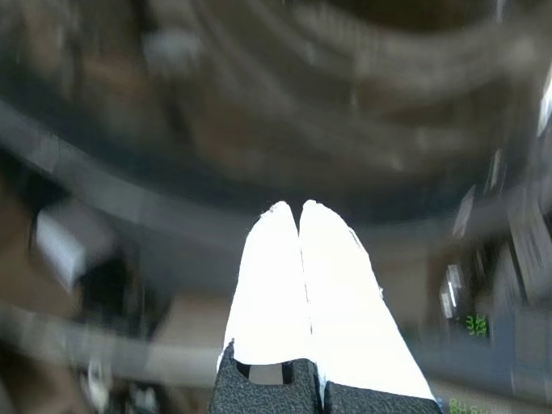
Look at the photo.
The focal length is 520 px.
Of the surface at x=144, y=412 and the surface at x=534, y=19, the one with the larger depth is the surface at x=144, y=412.
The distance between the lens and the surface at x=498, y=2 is 0.432 metres.
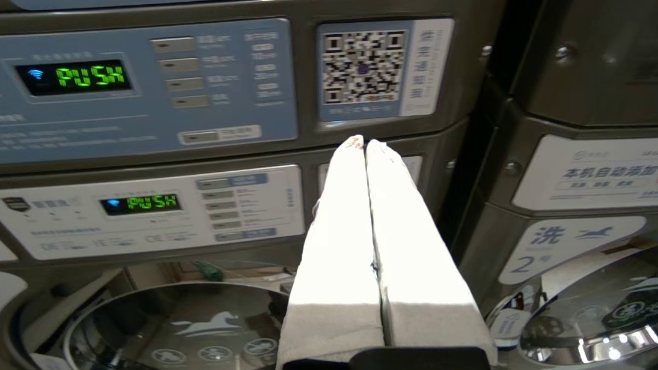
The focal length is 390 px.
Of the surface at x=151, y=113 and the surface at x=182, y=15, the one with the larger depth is the surface at x=151, y=113.
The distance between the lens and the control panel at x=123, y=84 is 0.275 metres.
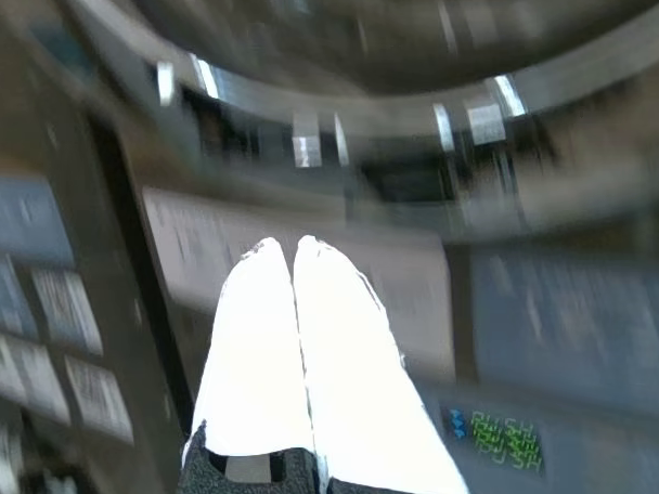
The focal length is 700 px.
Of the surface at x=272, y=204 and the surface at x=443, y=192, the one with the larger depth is the surface at x=272, y=204.
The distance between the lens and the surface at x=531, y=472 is 0.476 metres.
